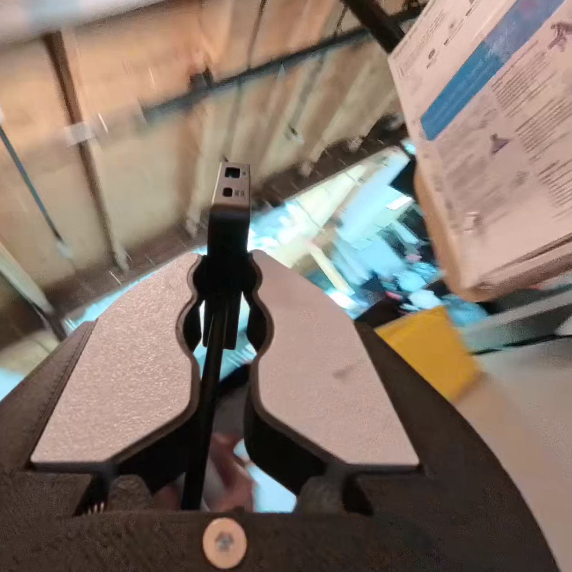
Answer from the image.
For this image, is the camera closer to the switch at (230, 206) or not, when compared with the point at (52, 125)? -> yes
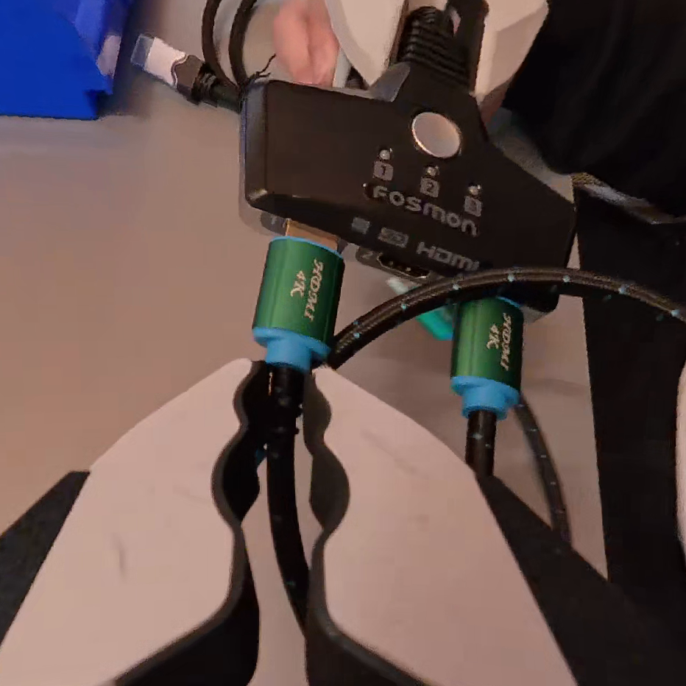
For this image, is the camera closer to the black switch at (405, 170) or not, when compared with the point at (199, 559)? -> no
